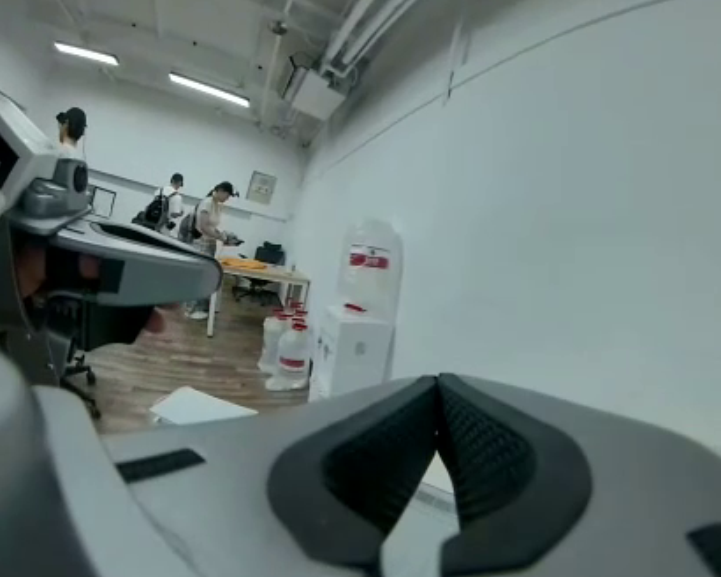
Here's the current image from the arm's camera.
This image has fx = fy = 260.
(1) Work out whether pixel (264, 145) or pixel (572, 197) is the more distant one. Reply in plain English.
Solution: My answer is pixel (264, 145).
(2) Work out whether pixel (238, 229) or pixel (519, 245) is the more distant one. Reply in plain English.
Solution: My answer is pixel (238, 229).
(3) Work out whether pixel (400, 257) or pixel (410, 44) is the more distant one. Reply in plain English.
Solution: My answer is pixel (410, 44).
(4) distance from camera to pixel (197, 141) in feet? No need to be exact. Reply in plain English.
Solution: 14 ft, roughly.
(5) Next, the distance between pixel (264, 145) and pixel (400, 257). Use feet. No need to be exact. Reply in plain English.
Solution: 15 ft
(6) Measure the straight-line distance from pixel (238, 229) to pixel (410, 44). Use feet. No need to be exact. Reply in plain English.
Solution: About 13 ft apart.
